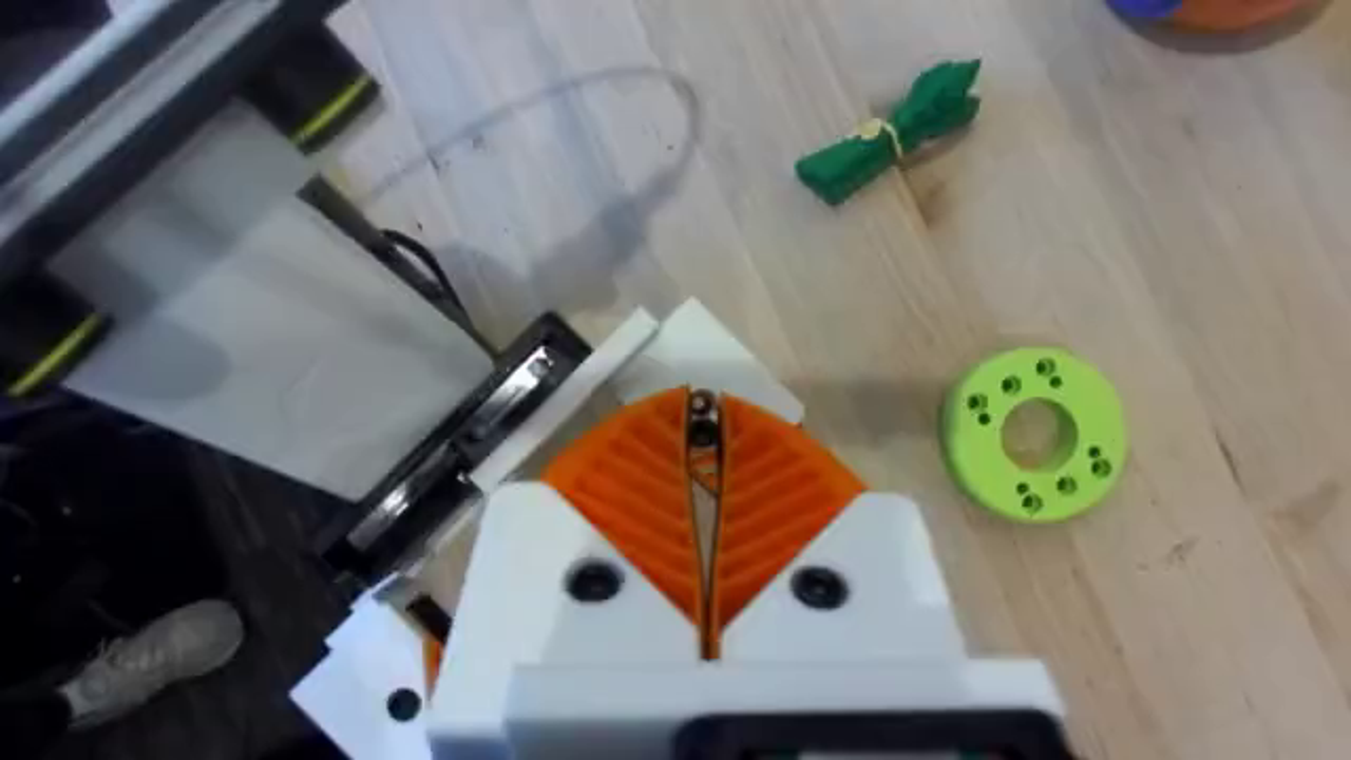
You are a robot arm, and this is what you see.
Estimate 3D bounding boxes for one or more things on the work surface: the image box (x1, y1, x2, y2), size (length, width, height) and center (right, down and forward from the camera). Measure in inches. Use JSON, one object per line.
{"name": "lime green plastic ring", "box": [941, 348, 1127, 524], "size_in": [3.6, 3.4, 0.8], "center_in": [7.2, 1.1, 15.8]}
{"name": "green cloth bundle", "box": [796, 61, 982, 205], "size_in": [4.1, 1.3, 0.8], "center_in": [4.4, -5.1, 16.0]}

